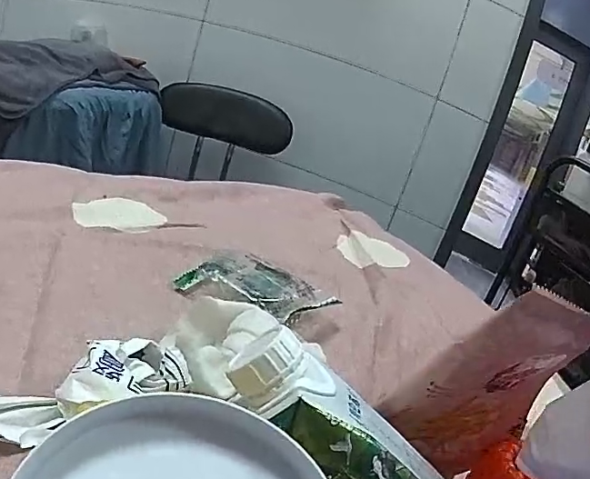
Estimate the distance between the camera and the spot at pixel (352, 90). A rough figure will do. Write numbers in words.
One hundred thirty-five centimetres.

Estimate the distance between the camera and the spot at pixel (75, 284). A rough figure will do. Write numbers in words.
Twenty-nine centimetres.

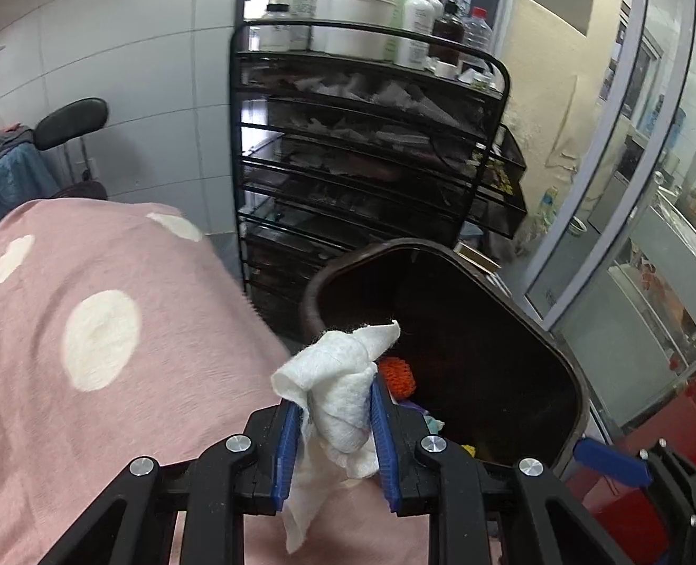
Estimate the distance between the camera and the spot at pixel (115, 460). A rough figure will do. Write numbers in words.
Twelve centimetres.

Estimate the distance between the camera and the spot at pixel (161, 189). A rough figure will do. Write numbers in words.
One hundred ten centimetres.

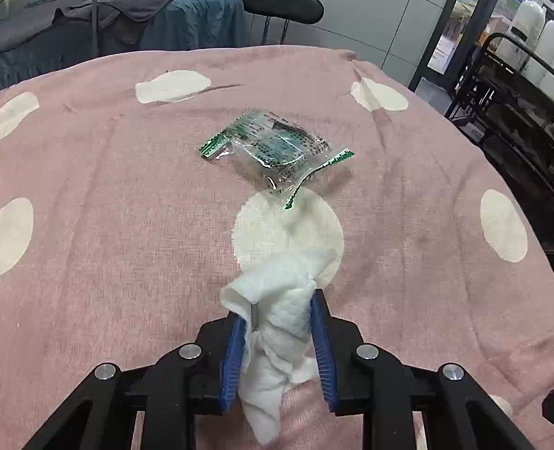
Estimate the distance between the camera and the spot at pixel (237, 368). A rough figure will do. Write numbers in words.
Eight centimetres.

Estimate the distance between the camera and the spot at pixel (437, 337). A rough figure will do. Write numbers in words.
Seventeen centimetres.

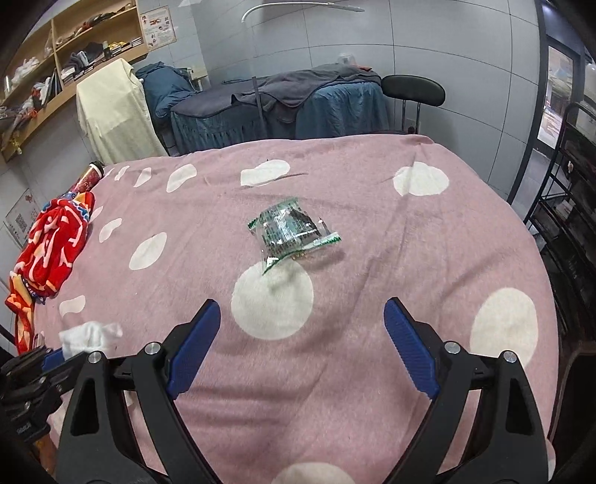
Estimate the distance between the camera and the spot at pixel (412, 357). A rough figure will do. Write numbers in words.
Eight centimetres.

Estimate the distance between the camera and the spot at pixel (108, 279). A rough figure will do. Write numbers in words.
Twenty-three centimetres.

